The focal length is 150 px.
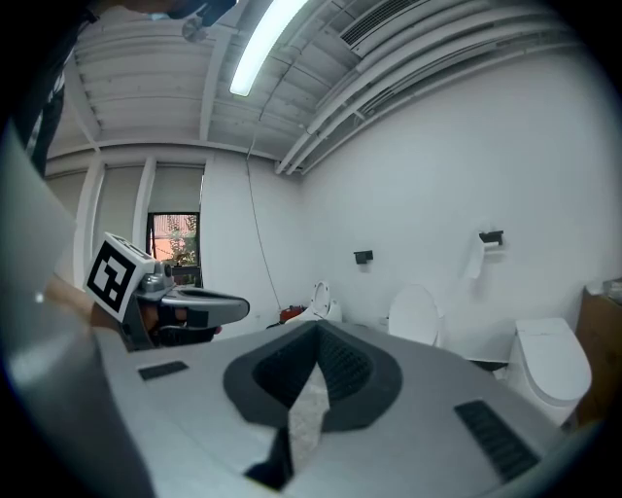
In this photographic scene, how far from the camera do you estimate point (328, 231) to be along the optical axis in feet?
6.58

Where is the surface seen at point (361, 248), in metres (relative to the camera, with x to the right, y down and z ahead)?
(0.520, 0.015, 1.607)

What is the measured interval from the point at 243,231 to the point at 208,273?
0.70m

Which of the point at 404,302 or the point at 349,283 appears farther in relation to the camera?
the point at 349,283

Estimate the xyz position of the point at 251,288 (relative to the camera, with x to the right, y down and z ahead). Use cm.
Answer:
(-84.4, 54.8, 182.4)

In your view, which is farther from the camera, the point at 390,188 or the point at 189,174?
the point at 189,174

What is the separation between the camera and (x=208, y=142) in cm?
147.0

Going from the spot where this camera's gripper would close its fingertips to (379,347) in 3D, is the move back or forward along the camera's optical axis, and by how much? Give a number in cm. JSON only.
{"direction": "back", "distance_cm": 4.6}

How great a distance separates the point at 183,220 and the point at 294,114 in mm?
2053

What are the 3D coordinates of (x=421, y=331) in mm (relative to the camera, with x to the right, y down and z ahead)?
(708, 559, 771)

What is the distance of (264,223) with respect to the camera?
2.07 meters

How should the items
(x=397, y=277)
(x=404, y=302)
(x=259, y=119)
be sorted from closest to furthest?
(x=404, y=302), (x=397, y=277), (x=259, y=119)

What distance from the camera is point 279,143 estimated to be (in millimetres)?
2012

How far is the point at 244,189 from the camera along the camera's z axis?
6.406 ft

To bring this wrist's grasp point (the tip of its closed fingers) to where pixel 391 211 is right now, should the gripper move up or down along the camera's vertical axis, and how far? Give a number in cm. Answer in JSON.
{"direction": "up", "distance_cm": 39.7}

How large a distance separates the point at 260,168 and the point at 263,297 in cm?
198.4

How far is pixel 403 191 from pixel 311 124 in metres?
1.24

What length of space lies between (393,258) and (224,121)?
261.1 centimetres

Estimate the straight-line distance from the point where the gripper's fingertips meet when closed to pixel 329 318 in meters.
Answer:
1.52

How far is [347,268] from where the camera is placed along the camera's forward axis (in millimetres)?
1768

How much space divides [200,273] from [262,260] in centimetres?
84.8

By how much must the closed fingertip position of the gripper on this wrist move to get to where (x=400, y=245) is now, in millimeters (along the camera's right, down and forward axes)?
(801, -68, 1136)

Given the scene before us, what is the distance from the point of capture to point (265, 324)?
6.025 ft

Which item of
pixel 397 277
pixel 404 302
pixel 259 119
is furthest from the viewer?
pixel 259 119

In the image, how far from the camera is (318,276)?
2.23 metres

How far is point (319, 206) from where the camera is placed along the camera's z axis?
2.14 meters
